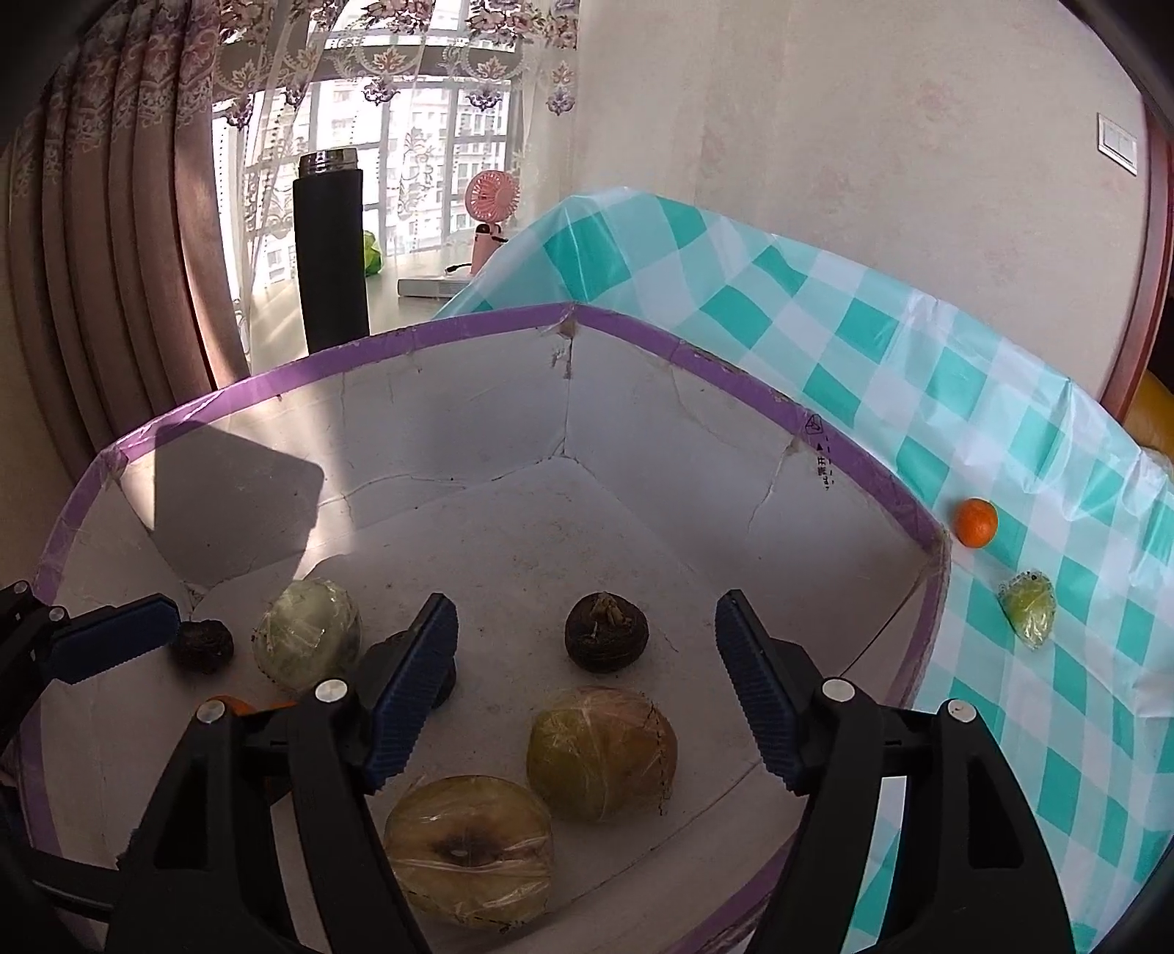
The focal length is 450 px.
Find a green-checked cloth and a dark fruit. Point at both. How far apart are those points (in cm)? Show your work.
Green-checked cloth: at (880, 352), depth ≈ 38.1 cm
Dark fruit: at (605, 631), depth ≈ 19.8 cm
Offset in the image plane ≈ 35.6 cm
Depth offset = 38.1 - 19.8 = 18.3 cm
Total distance = sqrt(offset in the image plane^2 + depth offset^2) = sqrt(35.6^2 + 18.3^2) = 40.0 cm
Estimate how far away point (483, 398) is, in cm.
27.0
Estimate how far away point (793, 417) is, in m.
0.188
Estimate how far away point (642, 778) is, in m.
0.134
